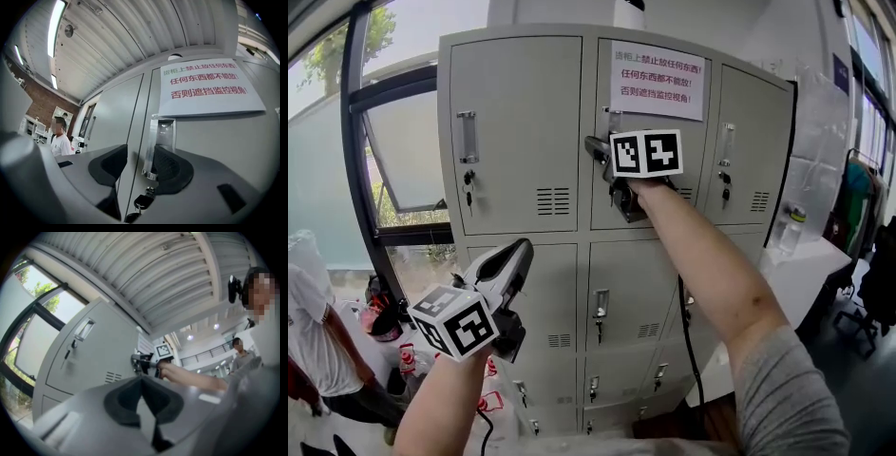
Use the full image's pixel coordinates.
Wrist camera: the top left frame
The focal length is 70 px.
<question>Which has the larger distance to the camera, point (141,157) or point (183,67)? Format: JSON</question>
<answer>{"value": "point (183,67)"}</answer>
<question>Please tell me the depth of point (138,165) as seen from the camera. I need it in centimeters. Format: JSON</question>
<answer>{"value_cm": 9}</answer>
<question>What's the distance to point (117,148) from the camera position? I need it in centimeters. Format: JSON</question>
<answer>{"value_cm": 8}</answer>
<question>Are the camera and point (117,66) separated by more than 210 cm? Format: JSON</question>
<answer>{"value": false}</answer>
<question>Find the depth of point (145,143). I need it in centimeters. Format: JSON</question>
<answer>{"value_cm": 10}</answer>
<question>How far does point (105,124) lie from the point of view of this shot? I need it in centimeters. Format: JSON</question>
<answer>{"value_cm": 18}</answer>
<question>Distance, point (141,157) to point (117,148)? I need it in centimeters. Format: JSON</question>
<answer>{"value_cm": 4}</answer>
